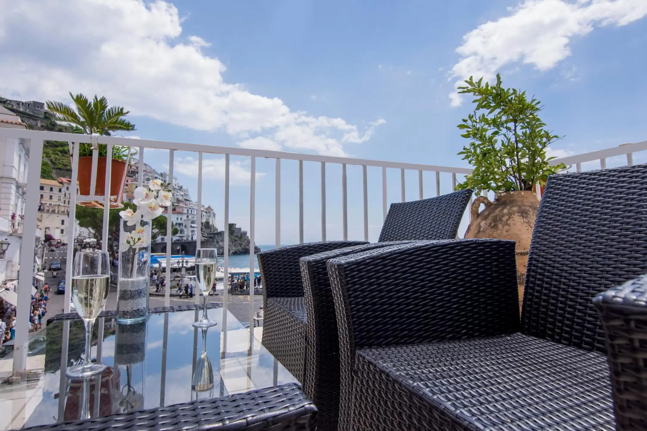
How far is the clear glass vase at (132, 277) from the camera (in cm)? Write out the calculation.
Edges: (136, 224), (132, 323)
Actual size: about 33.9 cm
Size in pixels = sqrt((136 - 132)^2 + (323 - 224)^2) = 99 px
Focal length: about 360 px
Distance = focal length * actual size / size in pixels = 360 * 33.9 / 99 = 123.3 cm
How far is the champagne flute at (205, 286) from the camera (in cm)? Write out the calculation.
Edges: (206, 248), (204, 329)
Actual size: about 28.3 cm
Size in pixels = sqrt((206 - 204)^2 + (329 - 248)^2) = 81 px
Distance = focal length * actual size / size in pixels = 360 * 28.3 / 81 = 125.8 cm
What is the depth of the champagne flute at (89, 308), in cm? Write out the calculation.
Edges: (91, 251), (86, 379)
Actual size: about 30.3 cm
Size in pixels = sqrt((91 - 86)^2 + (379 - 251)^2) = 128 px
Distance = focal length * actual size / size in pixels = 360 * 30.3 / 128 = 85.2 cm
